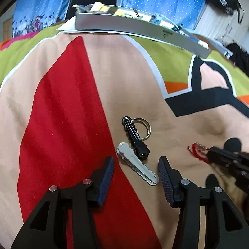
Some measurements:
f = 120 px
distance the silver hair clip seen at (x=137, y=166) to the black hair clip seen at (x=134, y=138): 3.3 centimeters
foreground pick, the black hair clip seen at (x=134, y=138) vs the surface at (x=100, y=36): The black hair clip seen at (x=134, y=138)
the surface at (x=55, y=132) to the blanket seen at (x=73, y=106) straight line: 3.5 centimeters
